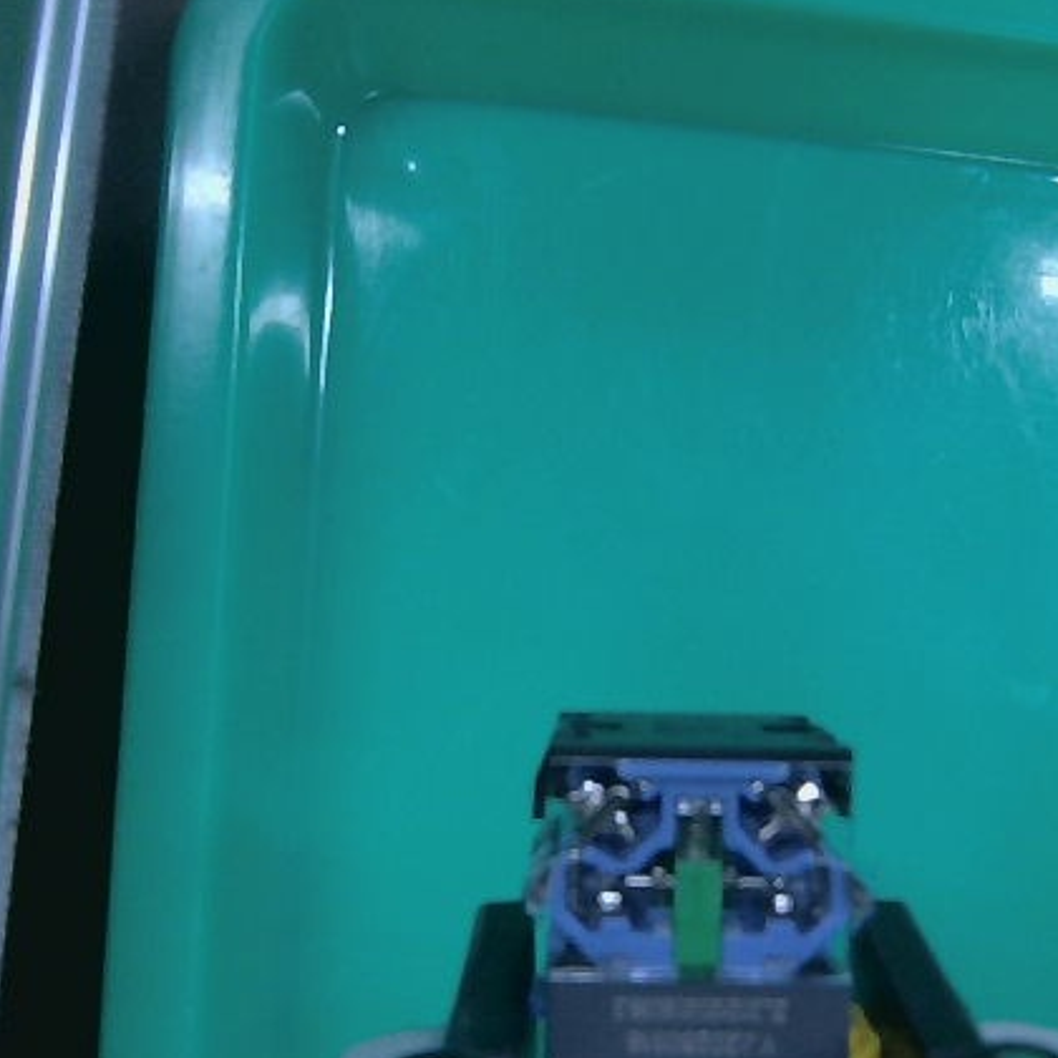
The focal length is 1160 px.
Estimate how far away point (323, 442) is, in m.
0.213
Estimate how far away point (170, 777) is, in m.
0.181
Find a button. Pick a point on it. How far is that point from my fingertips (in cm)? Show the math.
Where the fingertips would meet: pixel (696, 979), depth ≈ 16.0 cm
Button: pixel (691, 925), depth ≈ 13.2 cm
Ahead = object depth - fingertip depth = 13.2 - 16.0 = -2.8 cm
Right of the fingertips ≈ -0.2 cm
Down from the fingertips ≈ -1.6 cm
Distance = sqrt(ahead^2 + right^2 + down^2) = sqrt((-2.8)^2 + (-0.2)^2 + (-1.6)^2) = 3.2 cm
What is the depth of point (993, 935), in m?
0.228
